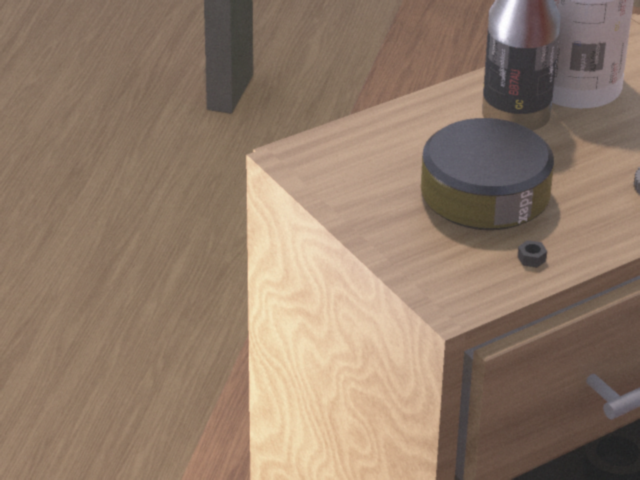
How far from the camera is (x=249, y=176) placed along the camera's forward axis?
1337mm

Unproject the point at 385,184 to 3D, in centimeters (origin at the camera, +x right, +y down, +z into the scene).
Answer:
(4.3, -3.7, 130.6)

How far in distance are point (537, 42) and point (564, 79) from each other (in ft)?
0.211

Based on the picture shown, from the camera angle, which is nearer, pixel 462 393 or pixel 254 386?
pixel 462 393

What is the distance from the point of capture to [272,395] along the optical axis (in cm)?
142.6

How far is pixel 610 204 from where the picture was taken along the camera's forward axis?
50.84 inches

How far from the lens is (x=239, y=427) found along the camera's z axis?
6.287 feet

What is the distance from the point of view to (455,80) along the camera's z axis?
140.7 centimetres

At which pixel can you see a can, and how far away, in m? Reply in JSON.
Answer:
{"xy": [487, 173], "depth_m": 1.257}

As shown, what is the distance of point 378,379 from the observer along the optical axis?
1.272 metres

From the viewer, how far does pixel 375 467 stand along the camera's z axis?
131.9cm

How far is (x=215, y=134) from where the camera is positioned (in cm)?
370.7

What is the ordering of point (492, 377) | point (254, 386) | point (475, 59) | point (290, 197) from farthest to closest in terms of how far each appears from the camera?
point (475, 59), point (254, 386), point (290, 197), point (492, 377)

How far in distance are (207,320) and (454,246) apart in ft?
6.711

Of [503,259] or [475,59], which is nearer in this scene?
[503,259]

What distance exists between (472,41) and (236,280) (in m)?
0.993

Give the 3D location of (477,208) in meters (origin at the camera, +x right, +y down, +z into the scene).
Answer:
(0.100, -0.020, 1.253)

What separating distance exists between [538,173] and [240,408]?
2.438 ft
